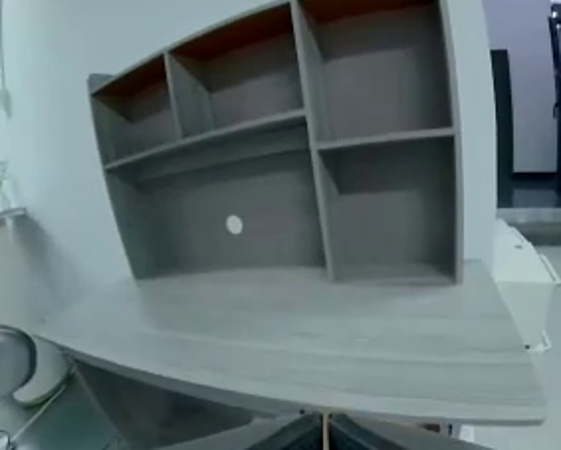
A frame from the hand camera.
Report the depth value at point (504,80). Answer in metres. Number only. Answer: 2.783
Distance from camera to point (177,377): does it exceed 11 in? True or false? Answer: true
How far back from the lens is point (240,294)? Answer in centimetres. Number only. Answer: 64.9
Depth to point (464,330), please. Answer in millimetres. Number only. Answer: 358
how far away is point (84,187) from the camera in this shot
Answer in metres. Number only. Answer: 1.088
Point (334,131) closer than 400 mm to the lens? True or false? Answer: false
